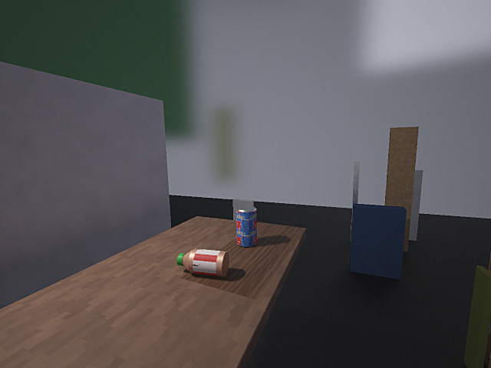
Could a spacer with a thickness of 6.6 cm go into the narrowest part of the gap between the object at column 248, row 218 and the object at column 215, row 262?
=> Yep.
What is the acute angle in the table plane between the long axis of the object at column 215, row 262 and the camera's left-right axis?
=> ~13°.
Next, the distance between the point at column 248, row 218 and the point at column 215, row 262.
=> ~21.1 cm.
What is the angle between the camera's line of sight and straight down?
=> ~81°.
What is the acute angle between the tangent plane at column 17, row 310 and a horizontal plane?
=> ~0°.
